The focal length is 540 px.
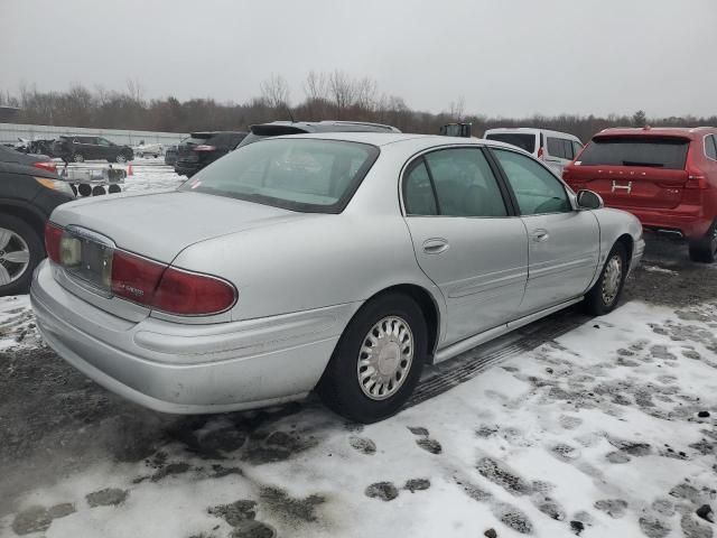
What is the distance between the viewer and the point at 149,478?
92.4 inches

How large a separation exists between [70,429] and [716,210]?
23.6 feet

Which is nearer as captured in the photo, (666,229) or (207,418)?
(207,418)

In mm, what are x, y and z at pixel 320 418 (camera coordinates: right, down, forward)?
(-204, 811, 2922)

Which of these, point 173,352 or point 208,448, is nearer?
point 173,352

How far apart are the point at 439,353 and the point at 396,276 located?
0.72 m

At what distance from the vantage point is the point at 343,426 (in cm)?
285

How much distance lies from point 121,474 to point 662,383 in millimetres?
3236

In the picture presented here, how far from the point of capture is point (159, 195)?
9.91 feet

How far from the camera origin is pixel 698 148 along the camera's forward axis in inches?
259

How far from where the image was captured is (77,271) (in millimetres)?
2555

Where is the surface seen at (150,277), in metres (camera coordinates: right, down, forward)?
(-0.83, 0.03, 2.16)

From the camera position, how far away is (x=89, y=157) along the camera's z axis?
34.0 metres

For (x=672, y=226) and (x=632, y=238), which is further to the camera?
(x=672, y=226)

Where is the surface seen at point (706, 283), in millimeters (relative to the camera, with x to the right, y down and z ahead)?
(4055, 163, 6277)

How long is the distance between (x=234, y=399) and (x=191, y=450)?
53 cm

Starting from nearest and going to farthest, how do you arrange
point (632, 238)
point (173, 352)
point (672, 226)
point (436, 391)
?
point (173, 352)
point (436, 391)
point (632, 238)
point (672, 226)

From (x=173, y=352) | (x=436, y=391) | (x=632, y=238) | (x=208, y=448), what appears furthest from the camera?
(x=632, y=238)

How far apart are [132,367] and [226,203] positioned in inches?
38.5

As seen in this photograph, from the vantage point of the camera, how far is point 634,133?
690cm

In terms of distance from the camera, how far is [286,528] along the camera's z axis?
6.84 feet

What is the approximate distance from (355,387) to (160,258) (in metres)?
1.13

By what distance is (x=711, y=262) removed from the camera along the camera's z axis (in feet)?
24.1
